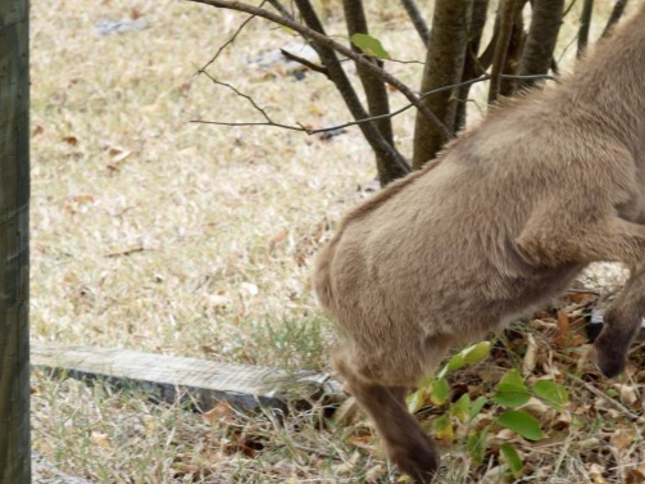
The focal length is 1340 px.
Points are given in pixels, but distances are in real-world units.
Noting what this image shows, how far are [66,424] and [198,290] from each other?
2.08 meters

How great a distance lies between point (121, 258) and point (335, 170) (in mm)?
1573

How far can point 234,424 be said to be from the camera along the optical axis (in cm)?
448

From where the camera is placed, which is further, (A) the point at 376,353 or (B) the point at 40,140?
(B) the point at 40,140

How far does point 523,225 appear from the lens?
3509 mm

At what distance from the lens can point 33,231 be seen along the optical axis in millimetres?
7789

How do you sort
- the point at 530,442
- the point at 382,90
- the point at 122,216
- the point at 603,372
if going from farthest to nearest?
the point at 122,216, the point at 382,90, the point at 530,442, the point at 603,372

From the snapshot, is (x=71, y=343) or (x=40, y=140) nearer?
(x=71, y=343)

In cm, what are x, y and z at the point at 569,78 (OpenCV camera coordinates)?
(70, -46, 376)

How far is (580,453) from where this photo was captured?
164 inches

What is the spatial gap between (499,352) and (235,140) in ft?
15.0

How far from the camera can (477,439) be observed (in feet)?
13.5

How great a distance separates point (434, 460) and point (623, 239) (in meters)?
0.95

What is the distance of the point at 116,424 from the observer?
178 inches

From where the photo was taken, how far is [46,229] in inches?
310

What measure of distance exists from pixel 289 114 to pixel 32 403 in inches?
182

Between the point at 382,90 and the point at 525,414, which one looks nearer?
the point at 525,414

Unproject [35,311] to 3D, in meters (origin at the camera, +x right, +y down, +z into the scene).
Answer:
(-1.37, 0.33, 6.48)

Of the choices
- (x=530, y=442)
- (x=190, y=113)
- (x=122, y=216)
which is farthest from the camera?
(x=190, y=113)

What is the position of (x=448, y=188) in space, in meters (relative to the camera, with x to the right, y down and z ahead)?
(0.34, -0.15, 3.61)

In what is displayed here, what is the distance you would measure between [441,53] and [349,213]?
0.75 m

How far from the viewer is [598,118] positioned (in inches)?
143

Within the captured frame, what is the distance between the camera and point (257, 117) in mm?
9184
